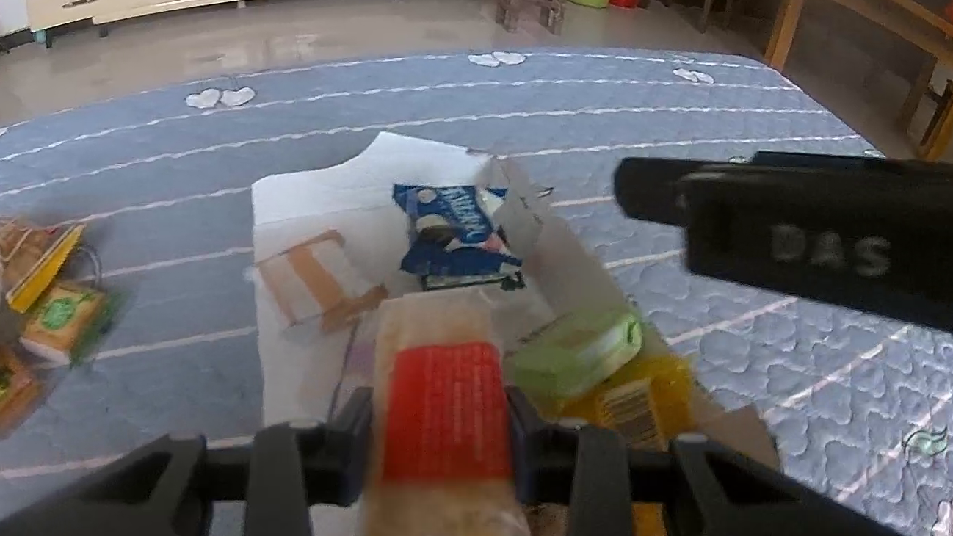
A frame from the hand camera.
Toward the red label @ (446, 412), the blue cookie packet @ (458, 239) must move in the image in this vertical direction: down.
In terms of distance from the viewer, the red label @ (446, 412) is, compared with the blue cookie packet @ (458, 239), closer.
